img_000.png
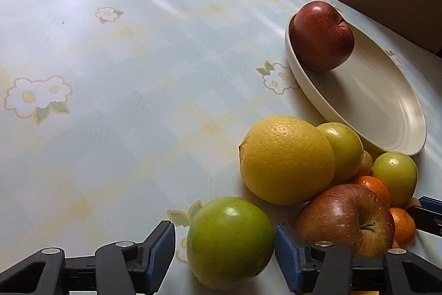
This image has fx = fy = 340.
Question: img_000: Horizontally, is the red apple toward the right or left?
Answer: right

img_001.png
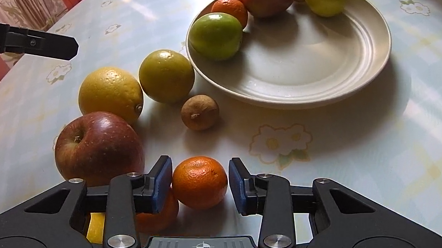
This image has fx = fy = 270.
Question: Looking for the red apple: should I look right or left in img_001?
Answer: left

